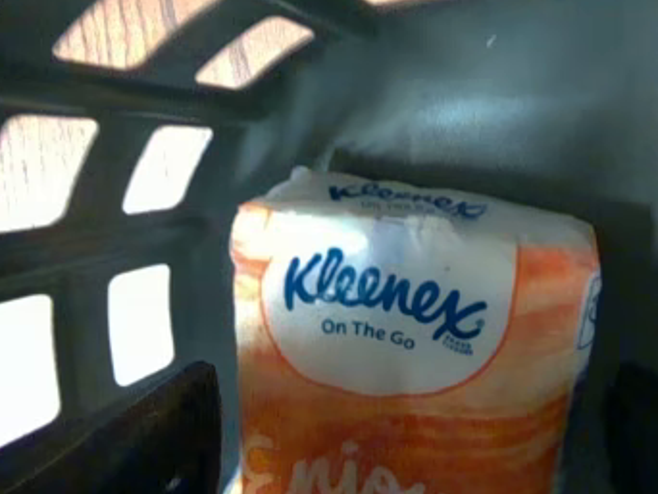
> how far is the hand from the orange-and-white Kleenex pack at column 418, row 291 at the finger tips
Distance is 2.2 cm.
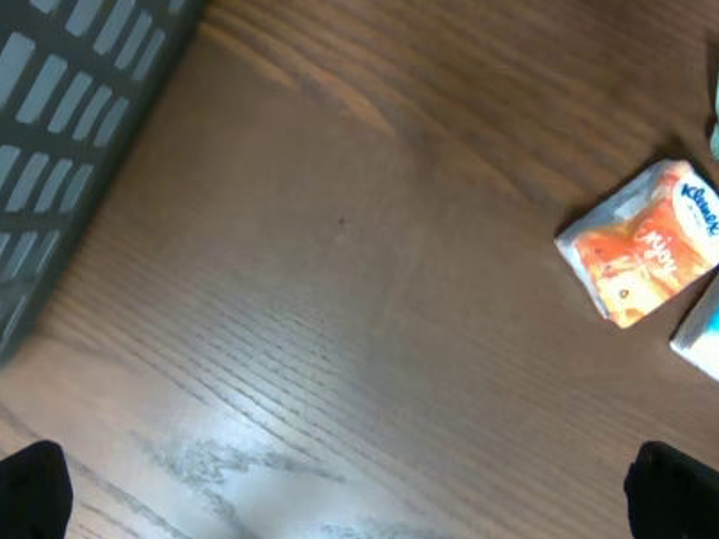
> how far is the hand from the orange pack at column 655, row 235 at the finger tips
Distance is 23.9 cm.
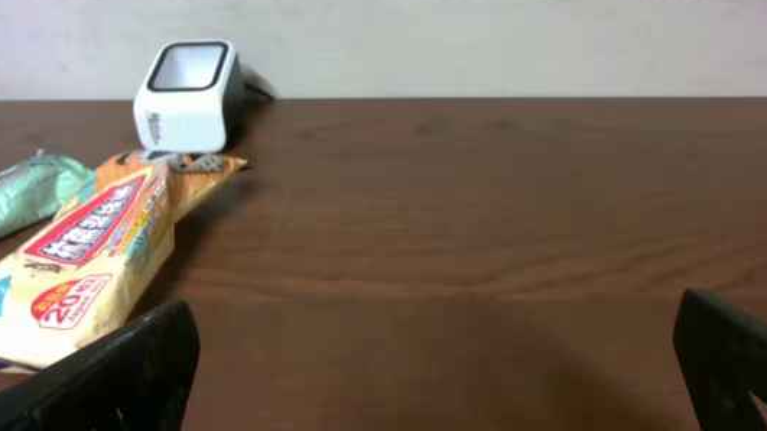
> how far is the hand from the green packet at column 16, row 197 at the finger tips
Distance is 42.8 cm.
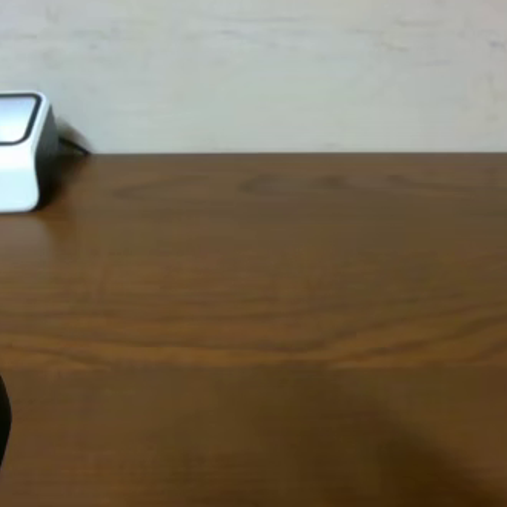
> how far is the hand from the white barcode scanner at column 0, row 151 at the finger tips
Distance is 44.6 cm.
